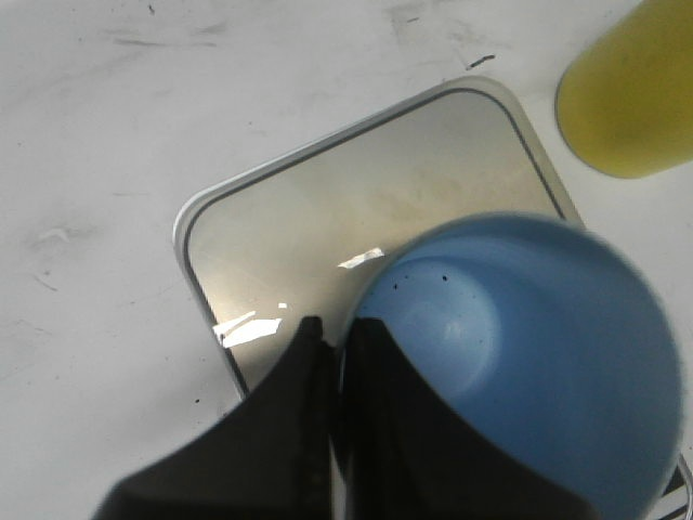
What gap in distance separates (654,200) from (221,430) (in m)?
0.24

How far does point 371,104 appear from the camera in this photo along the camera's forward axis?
0.24 meters

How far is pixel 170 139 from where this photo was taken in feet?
0.77

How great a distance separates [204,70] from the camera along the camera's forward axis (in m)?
0.24

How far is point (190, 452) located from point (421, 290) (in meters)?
0.13

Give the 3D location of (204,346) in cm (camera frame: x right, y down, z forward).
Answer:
(-6.1, 4.7, 22.6)

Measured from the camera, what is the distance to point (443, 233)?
0.538 feet

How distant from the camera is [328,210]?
0.20m

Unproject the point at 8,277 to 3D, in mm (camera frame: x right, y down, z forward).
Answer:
(-142, 18, 225)

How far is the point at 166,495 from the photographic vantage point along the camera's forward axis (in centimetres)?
5.6

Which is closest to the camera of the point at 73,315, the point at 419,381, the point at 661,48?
the point at 419,381

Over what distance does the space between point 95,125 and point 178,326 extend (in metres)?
0.10

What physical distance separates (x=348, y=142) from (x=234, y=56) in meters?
0.08

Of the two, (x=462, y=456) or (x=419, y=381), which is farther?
(x=419, y=381)

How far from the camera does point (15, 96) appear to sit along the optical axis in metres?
0.23

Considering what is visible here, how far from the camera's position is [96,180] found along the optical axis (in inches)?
9.11

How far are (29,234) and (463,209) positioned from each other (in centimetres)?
18.1

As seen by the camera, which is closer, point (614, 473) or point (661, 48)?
point (614, 473)

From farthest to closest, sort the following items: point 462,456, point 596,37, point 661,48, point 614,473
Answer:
point 596,37, point 661,48, point 614,473, point 462,456

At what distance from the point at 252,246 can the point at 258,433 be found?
125 millimetres

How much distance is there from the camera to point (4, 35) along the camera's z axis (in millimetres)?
237

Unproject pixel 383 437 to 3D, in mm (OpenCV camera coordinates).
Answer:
(5, 28, 75)
